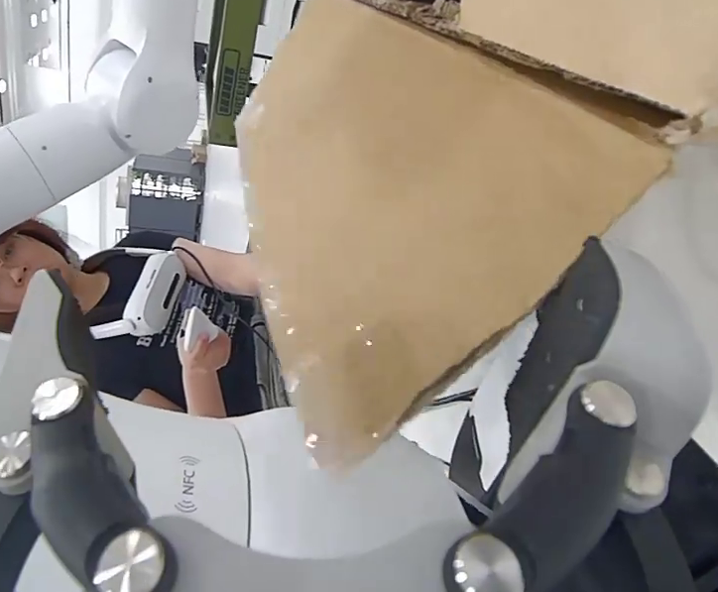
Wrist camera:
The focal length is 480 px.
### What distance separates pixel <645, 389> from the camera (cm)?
7.9 centimetres

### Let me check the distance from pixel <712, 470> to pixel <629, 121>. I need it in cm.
22.2 centimetres

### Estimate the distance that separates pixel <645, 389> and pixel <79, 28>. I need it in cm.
699.0 centimetres

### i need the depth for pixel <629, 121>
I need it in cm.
10.2 centimetres

